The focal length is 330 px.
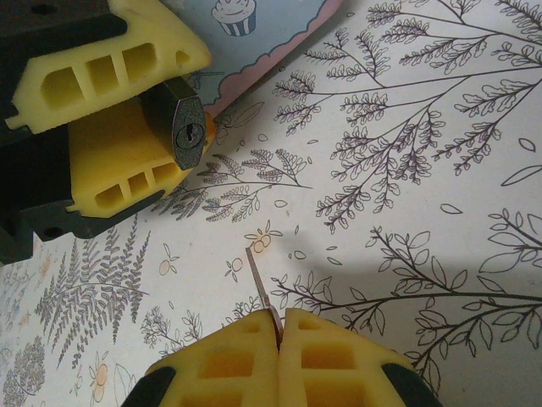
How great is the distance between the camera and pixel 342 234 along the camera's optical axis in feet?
0.356

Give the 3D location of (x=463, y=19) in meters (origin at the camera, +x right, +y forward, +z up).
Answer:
(0.062, 0.106, 0.060)

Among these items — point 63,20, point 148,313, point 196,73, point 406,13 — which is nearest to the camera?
point 63,20

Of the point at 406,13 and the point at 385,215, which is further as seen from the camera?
the point at 406,13

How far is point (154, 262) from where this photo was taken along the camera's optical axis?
6.87 inches

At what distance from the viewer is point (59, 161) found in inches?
4.43

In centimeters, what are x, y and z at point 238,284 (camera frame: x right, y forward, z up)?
(-1.4, 13.1, -3.2)

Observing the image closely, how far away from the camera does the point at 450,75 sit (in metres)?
0.103

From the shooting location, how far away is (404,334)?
0.284ft

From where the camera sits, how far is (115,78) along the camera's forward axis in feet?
0.311

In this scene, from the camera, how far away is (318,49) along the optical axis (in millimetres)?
147

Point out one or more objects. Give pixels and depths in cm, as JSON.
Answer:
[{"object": "padlock", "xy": [187, 135], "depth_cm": 11.4}, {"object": "key", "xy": [262, 287], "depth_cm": 12.3}, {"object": "pale blue cartoon tin", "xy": [254, 38], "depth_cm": 13.6}, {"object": "floral table", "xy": [439, 254], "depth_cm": 8.8}]

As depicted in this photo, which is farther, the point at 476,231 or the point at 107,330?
the point at 107,330

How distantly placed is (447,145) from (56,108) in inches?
4.31

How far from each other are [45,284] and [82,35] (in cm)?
25.6

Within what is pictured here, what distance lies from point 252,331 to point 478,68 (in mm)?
99

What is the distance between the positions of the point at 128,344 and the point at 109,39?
0.142 metres

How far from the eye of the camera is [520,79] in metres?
0.089
